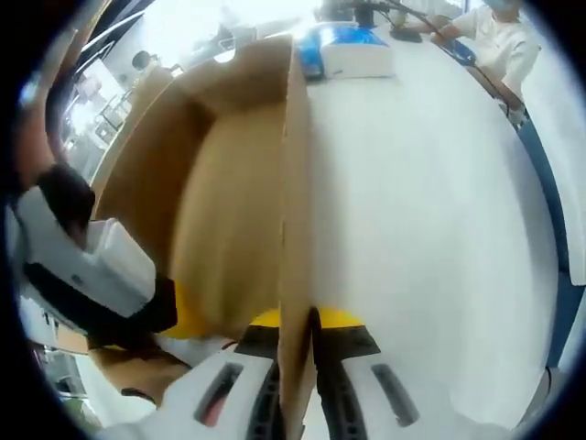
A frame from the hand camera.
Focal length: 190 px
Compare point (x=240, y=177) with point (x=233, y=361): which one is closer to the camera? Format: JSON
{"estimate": "point (x=233, y=361)"}

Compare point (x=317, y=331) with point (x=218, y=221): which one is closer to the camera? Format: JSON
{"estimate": "point (x=317, y=331)"}

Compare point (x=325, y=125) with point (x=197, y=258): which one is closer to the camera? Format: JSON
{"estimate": "point (x=197, y=258)"}

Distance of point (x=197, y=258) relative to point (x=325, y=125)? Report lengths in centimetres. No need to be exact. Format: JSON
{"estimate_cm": 18}

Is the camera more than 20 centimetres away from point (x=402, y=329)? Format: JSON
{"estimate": false}

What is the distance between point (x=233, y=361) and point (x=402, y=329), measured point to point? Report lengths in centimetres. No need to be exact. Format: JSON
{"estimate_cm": 12}

